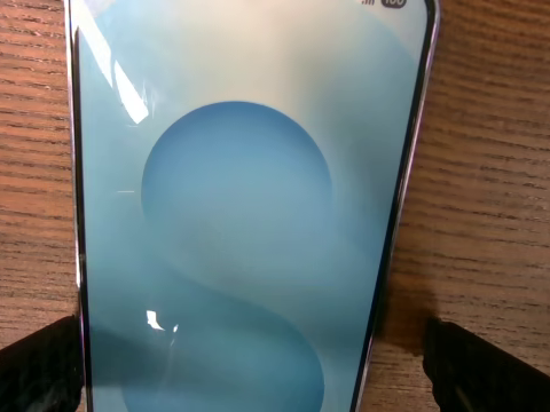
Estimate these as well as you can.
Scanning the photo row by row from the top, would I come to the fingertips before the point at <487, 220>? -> no
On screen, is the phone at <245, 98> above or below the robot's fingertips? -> above
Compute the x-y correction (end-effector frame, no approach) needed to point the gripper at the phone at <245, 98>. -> 0.1 inches to the left, 2.3 inches up
